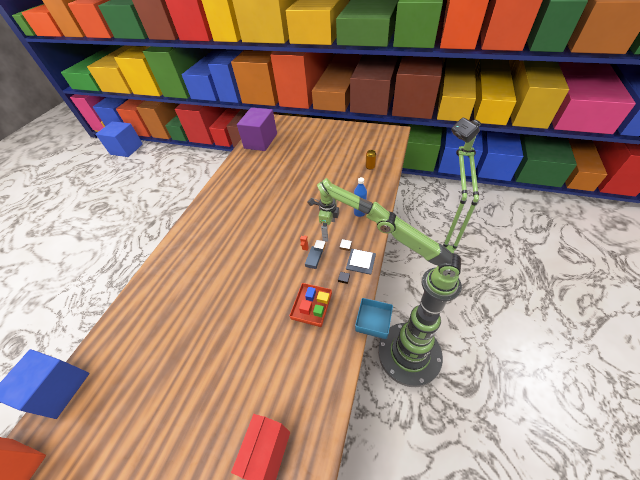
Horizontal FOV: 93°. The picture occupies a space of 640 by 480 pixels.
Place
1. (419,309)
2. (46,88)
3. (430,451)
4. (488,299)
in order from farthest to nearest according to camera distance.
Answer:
(46,88)
(488,299)
(430,451)
(419,309)

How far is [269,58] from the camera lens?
9.234ft

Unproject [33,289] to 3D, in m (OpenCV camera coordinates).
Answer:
(-2.505, 0.433, 2.661)

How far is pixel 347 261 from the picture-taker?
1568 millimetres

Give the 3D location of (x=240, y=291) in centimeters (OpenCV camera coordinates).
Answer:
(-39.2, 25.4, 150.0)

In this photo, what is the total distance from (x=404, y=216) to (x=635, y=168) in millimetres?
1884

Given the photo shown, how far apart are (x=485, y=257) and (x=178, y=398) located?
240.3 cm

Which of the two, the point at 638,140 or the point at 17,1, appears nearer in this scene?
the point at 638,140

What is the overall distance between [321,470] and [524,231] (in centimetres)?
258.3

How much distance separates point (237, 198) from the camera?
1935 millimetres

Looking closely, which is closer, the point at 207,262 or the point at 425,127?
the point at 207,262

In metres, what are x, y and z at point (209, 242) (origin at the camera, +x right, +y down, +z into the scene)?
(-0.623, 0.014, 1.717)

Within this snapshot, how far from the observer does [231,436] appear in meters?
1.114

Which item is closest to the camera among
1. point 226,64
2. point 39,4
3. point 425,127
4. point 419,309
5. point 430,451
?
point 419,309

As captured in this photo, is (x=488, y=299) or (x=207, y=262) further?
(x=488, y=299)

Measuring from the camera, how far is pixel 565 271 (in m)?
2.403

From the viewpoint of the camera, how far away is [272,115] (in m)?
2.238

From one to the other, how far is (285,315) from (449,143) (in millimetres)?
2400

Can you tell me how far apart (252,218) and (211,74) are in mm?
2020

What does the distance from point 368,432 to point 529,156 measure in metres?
2.655

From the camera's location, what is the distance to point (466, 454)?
1.719 meters

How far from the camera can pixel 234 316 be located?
1417mm

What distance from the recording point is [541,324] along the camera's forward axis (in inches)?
84.75
